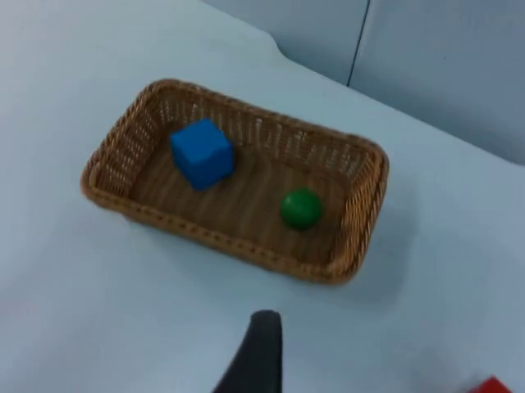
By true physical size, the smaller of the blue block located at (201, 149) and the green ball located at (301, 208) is the green ball.
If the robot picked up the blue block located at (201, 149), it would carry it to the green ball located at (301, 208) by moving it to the right in the frame.
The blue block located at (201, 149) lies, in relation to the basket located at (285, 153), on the left side of it in the image.
